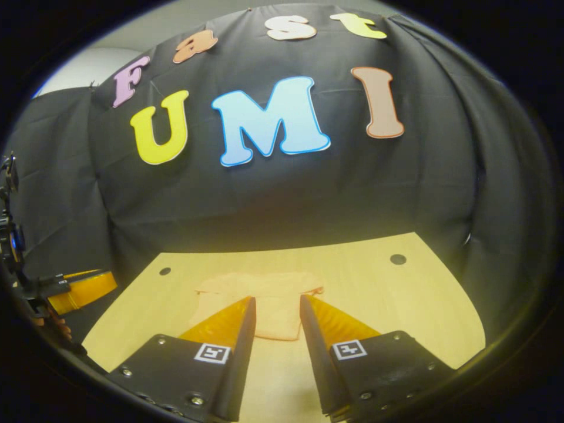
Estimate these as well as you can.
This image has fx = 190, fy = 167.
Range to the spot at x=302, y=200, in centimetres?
62.9
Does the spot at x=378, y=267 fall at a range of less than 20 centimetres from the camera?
No.
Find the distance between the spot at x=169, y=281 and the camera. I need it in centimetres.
55.4
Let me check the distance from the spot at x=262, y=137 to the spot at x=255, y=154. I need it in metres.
0.068
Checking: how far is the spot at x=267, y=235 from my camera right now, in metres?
0.690
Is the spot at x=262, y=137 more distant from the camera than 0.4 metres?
Yes.
